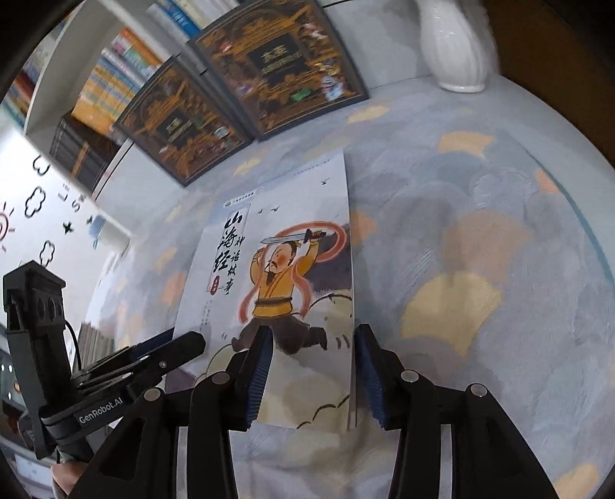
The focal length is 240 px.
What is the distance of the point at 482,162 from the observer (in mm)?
131

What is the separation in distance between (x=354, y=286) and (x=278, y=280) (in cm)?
5.1

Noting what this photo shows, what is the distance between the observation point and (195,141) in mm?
354

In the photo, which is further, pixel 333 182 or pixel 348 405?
pixel 333 182

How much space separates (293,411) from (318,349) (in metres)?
0.038

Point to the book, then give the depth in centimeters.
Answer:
(284, 268), 15.9 centimeters

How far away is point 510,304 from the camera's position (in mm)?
87

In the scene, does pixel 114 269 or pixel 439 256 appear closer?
pixel 439 256

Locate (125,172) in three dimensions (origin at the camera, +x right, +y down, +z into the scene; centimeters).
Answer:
(-44.3, -23.9, 40.1)

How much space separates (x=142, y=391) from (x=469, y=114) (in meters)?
0.358

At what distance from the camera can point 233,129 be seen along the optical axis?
0.345 meters

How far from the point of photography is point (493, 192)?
0.117 m

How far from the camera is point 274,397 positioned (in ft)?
0.391

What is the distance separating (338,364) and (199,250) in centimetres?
19.3

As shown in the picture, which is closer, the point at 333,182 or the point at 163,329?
the point at 333,182

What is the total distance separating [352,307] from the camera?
0.124 m

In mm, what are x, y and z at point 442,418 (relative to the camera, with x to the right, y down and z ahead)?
(46, 50, 60)

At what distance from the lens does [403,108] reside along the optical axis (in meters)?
0.218
